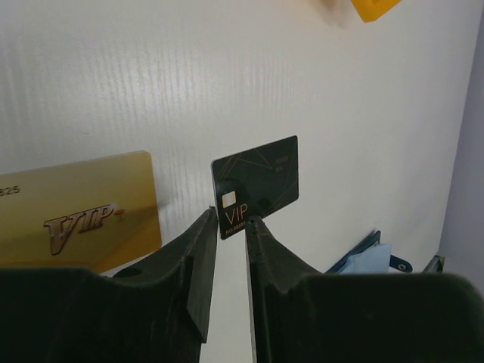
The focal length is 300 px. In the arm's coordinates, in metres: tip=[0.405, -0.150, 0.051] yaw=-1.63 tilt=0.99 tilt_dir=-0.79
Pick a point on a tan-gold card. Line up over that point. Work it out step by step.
Tan-gold card: pixel (76, 208)
Spot straight below the gripper: (194, 210)
Gap right in the image ≈ -0.061 m
Gap up in the image ≈ 0.013 m
Image right, in the arm's axes = (cos(yaw), sin(yaw)) = (cos(-1.63), sin(-1.63)) = (-0.059, -0.998)
Image up, in the arm's axes = (-sin(yaw), cos(yaw)) = (0.998, -0.059)
Move = gap right × image right + gap up × image up = -0.061 × (-0.059, -0.998) + 0.013 × (0.998, -0.059) = (0.017, 0.060) m
Goal = tip + move = (0.405, -0.150) + (0.017, 0.060) = (0.422, -0.090) m
Distance to move = √(0.017² + 0.060²) = 0.062 m
Lined up before moving (within 0.02 m)? 0.062 ≥ 0.02, so no
